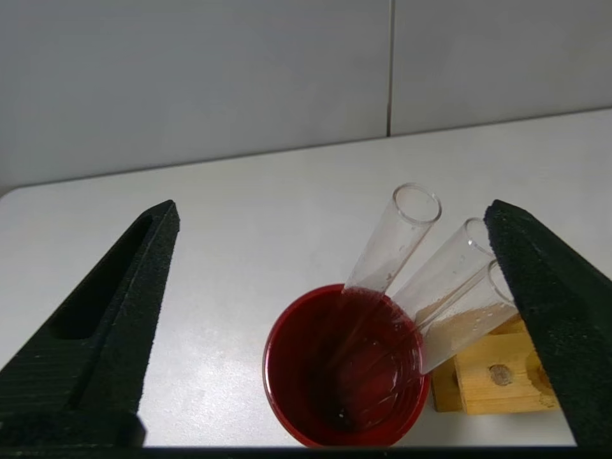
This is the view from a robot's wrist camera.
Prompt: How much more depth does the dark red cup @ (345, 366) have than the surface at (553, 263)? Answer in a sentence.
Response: The dark red cup @ (345, 366) is farther by 177 mm.

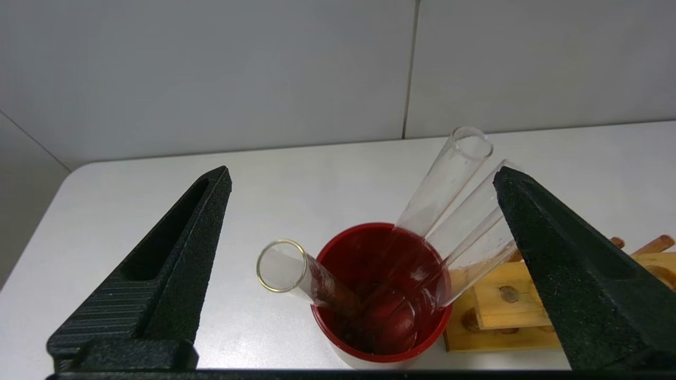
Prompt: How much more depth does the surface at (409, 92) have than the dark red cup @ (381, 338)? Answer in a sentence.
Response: The surface at (409, 92) is farther by 86 mm.

